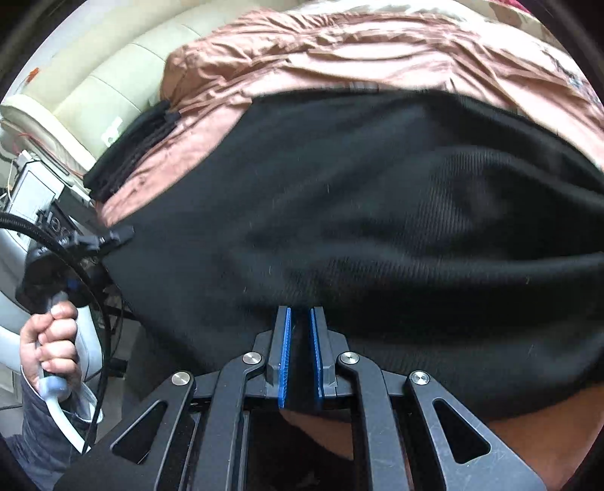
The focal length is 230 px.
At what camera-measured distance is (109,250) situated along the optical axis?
0.193m

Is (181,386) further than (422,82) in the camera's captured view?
No

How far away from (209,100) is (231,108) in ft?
0.484

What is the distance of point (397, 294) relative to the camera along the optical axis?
11.0cm

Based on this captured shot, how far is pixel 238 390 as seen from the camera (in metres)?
0.061

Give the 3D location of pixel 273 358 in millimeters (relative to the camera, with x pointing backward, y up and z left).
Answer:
(-80, -39, 10)

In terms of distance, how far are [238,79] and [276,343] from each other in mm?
580

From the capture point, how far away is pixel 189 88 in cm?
46.6

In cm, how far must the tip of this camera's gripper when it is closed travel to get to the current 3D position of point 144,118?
58.5

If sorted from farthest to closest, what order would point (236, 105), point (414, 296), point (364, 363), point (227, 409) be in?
1. point (236, 105)
2. point (414, 296)
3. point (364, 363)
4. point (227, 409)

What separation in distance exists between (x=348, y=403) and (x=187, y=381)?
0.054 m

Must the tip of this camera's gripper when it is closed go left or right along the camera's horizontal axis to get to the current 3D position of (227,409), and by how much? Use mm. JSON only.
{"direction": "left", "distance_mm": 21}

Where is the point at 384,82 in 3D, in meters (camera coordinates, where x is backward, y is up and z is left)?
(-0.262, 0.249, -0.123)

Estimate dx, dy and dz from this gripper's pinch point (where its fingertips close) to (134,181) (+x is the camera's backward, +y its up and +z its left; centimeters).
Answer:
(-22.5, 17.1, 32.0)

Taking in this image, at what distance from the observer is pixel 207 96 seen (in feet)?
1.450

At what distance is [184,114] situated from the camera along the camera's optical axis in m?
0.445

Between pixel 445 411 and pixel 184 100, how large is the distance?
72.1 cm

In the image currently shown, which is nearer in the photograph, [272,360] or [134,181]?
[272,360]

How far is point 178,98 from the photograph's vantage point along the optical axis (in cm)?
49.5

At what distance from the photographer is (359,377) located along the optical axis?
70 mm

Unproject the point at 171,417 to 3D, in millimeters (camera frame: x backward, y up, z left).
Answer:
(-46, -46, 36)

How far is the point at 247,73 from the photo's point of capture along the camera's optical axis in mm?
437

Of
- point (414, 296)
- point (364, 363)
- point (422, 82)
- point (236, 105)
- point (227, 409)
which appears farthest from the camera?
point (236, 105)

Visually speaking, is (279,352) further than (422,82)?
No

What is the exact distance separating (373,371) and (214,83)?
2.113 feet

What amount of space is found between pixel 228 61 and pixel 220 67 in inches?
1.09

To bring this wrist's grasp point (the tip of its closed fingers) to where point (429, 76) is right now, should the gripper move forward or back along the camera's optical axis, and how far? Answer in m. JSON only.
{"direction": "forward", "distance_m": 0.126}
